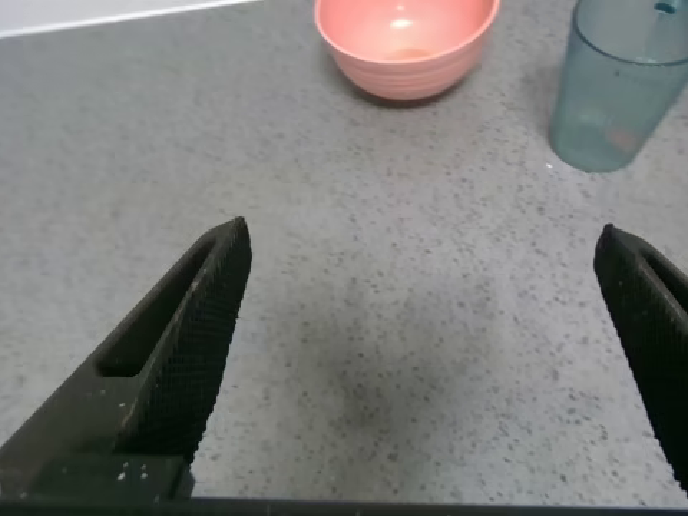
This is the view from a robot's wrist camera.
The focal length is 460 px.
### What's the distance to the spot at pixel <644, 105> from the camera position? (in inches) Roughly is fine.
11 inches.

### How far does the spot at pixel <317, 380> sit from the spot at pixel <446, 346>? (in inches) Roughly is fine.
4 inches.

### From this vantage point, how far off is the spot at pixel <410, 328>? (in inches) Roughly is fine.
12 inches.

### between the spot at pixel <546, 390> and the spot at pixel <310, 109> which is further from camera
The spot at pixel <310, 109>.

